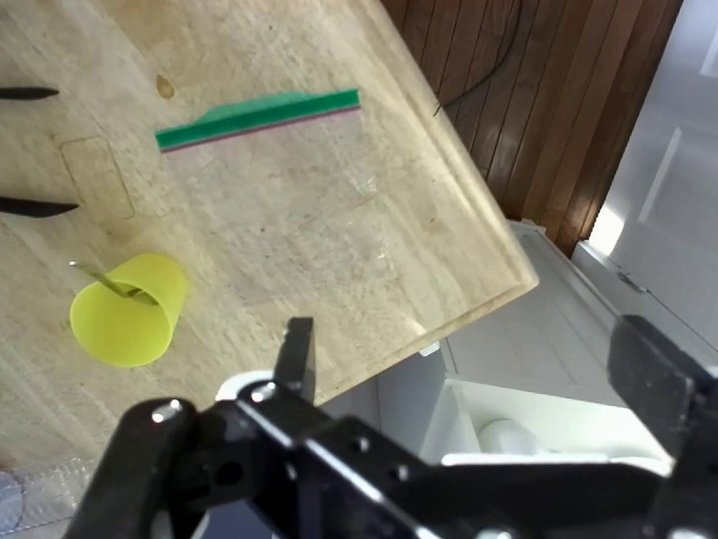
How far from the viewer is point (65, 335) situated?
516 mm

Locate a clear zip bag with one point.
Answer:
(280, 209)

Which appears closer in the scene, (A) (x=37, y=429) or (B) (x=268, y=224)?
(B) (x=268, y=224)

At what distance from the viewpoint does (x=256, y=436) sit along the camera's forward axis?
108mm

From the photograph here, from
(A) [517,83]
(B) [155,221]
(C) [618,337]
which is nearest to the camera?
(C) [618,337]

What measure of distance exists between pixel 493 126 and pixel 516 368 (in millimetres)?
826

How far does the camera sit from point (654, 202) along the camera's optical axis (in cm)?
122.4

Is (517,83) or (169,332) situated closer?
(169,332)

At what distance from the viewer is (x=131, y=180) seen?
0.459m

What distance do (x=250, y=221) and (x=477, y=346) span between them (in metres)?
0.401

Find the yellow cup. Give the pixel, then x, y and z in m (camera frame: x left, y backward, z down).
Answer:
(132,322), at (0.191, -0.462, 0.044)

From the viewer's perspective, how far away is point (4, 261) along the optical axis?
485 mm

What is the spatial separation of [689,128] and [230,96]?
1.078 meters

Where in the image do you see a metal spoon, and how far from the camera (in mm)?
[108, 281], 401 mm

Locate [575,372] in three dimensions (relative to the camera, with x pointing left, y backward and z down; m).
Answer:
(-0.292, -0.740, 0.139)

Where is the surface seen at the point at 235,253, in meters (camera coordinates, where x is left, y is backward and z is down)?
(0.109, -0.486, -0.014)

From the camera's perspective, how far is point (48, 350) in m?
0.521

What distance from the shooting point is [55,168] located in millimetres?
453

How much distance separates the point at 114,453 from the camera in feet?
0.317

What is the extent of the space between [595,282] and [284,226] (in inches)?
42.45
